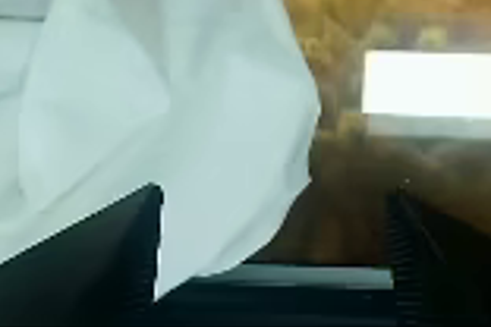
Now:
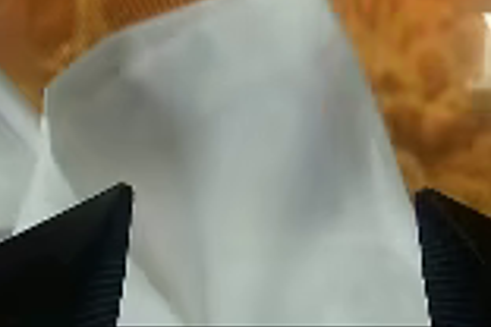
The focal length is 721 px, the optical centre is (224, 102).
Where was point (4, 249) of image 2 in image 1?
on the gripper
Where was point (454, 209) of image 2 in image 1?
on the gripper
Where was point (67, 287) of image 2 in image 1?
on the gripper
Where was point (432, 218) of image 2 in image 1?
on the gripper
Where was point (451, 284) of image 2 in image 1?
on the gripper
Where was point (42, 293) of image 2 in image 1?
on the gripper
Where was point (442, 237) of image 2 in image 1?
on the gripper
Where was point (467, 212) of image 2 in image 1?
on the gripper
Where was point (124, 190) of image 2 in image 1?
on the gripper
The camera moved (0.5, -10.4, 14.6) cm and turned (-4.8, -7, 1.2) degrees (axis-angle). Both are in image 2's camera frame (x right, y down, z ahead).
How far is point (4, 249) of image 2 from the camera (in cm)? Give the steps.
In image 1: it moves with the camera, so can't triangulate
Estimated depth ≈ 12.7 cm
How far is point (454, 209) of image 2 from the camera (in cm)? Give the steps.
In image 1: it moves with the camera, so can't triangulate
Estimated depth ≈ 15.2 cm
